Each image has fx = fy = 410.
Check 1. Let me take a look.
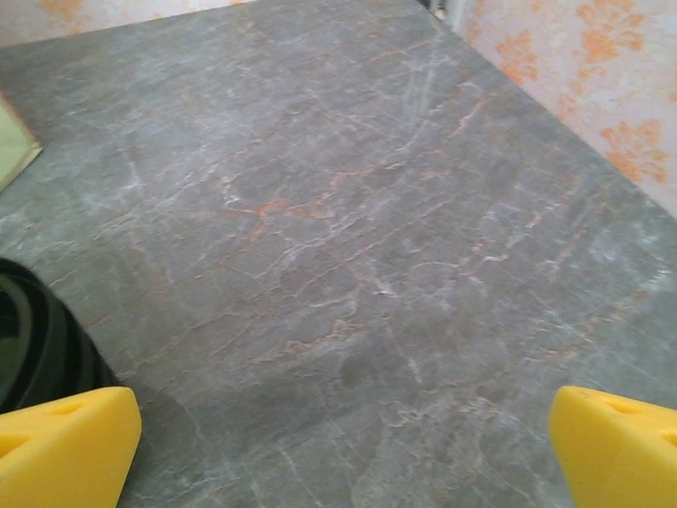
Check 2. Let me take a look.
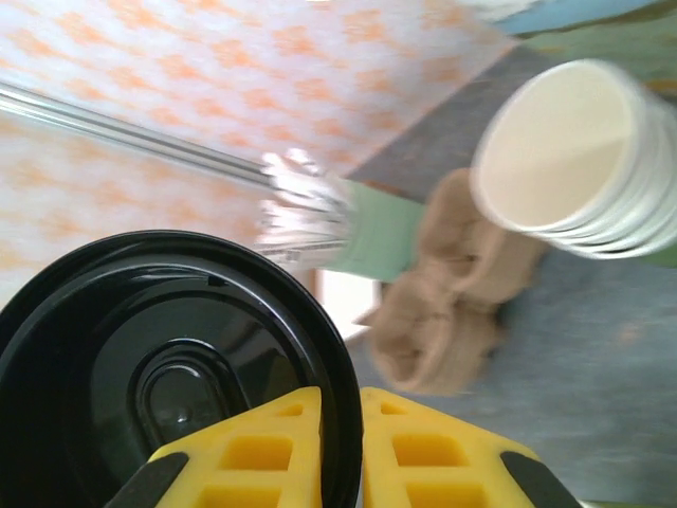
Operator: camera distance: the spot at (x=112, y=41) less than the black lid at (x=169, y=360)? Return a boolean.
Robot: False
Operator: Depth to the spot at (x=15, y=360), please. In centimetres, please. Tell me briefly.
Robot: About 9.3 cm from the camera.
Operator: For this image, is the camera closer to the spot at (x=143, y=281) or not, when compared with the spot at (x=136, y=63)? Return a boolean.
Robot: True
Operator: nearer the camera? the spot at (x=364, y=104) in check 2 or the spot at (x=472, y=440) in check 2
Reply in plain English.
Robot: The spot at (x=472, y=440) in check 2, by the look of it.
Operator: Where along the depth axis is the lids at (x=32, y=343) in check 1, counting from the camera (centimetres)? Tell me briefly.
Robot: 11.0 cm, roughly.
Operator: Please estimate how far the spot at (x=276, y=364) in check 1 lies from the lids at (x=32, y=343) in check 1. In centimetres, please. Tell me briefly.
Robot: My estimate is 9.1 cm.
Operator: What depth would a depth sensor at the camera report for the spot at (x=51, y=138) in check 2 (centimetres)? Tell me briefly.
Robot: Its depth is about 70.0 cm.
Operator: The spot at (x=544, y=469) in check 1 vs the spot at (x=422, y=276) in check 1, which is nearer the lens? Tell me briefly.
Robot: the spot at (x=544, y=469) in check 1
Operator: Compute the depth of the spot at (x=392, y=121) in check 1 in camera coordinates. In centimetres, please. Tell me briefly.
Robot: It's roughly 27.9 cm from the lens.
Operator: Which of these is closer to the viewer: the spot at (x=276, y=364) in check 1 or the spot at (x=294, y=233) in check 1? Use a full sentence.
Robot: It looks like the spot at (x=276, y=364) in check 1 is nearer.
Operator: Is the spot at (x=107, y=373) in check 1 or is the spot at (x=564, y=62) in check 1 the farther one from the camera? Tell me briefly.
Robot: My answer is the spot at (x=564, y=62) in check 1.
